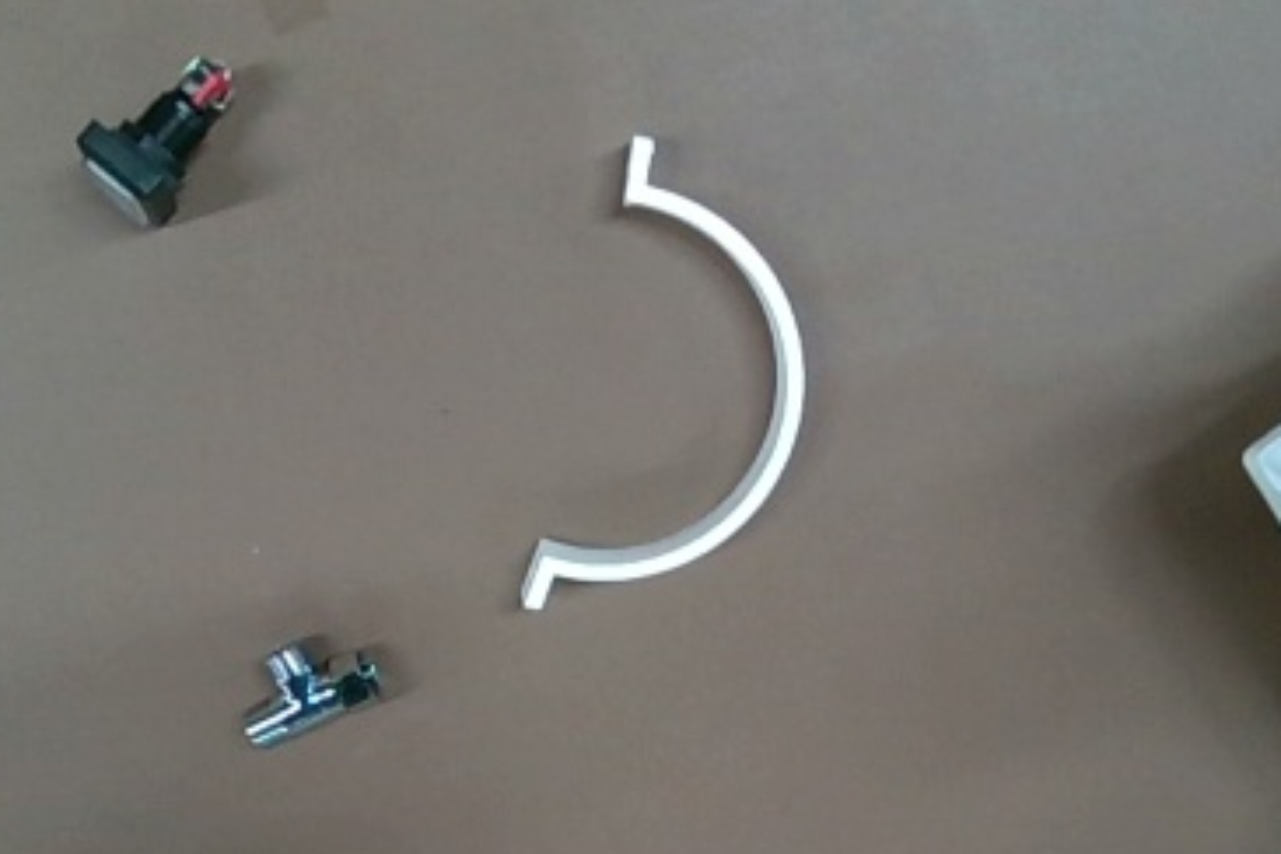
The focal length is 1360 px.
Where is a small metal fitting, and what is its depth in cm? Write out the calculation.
Location: (313, 698)
Edge pixels: (250, 710), (368, 657)
Apparent size = √((368 - 250)² + (710 - 657)²) = 129 px
True size ≈ 5.8 cm
Distance from the camera = focal length · true size / apparent size = 1360 · 5.8 / 129 = 61.1 cm
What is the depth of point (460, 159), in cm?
54.4
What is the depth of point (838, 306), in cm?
56.4
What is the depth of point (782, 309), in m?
0.55
